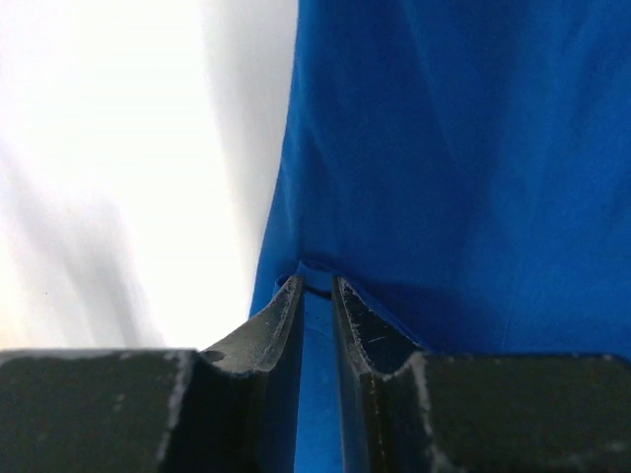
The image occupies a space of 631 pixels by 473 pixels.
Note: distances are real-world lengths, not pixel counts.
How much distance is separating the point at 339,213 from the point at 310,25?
6.1 cm

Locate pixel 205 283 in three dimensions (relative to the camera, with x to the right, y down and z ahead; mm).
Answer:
(-57, 22, 193)

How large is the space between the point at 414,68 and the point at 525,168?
0.146 ft

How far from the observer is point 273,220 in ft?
0.491

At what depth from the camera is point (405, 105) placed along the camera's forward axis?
0.393 feet

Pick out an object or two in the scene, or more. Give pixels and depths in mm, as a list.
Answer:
- blue t-shirt [454, 148]: 120 mm

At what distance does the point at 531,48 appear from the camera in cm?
10.2

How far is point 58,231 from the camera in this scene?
0.745 ft

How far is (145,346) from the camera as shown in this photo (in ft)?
0.753

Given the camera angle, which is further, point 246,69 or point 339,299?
point 246,69

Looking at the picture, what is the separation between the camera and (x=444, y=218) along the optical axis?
128 millimetres

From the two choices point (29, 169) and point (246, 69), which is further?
point (29, 169)

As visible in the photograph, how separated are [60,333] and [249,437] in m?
0.269

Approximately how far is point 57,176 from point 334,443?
8.00 inches

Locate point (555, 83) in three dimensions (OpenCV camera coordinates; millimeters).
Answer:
(64, -42, 103)

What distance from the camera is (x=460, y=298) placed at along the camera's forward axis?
13.5cm

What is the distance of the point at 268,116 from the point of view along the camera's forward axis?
150 mm

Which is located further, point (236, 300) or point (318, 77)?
point (236, 300)
